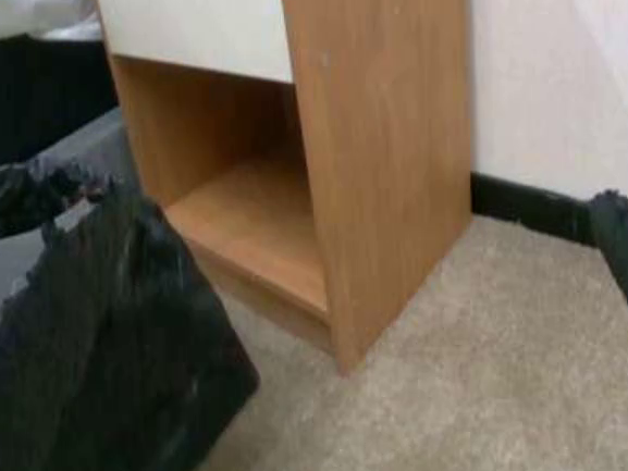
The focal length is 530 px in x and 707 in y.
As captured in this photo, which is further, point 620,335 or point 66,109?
point 66,109

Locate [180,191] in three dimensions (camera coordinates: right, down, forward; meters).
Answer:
(-0.222, -0.055, 0.876)

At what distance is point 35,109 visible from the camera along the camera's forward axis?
76.9cm

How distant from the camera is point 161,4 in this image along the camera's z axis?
60.6 cm

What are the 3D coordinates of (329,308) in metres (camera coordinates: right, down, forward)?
(0.017, 0.061, 0.603)

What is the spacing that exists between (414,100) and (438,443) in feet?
0.980

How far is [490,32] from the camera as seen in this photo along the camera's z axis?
2.286ft

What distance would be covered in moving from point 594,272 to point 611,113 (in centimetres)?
15.3

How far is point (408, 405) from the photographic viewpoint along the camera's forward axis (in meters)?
0.589

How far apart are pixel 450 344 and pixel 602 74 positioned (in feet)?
0.997

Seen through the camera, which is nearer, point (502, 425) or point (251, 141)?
point (502, 425)

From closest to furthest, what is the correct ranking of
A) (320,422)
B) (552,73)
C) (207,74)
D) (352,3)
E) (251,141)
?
(352,3) < (320,422) < (552,73) < (207,74) < (251,141)

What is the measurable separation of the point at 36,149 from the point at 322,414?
52.5 cm

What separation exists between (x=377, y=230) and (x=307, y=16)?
0.715 ft

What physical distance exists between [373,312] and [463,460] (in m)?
0.171

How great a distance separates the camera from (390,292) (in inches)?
26.30

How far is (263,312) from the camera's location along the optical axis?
0.737 m

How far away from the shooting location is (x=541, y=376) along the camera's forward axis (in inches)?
22.85

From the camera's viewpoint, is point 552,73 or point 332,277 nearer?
point 332,277

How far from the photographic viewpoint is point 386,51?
587 mm

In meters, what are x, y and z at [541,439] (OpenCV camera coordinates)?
(0.223, 0.150, 0.526)

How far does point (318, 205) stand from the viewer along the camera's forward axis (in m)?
0.552

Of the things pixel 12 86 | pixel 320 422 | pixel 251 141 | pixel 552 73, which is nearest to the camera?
pixel 320 422
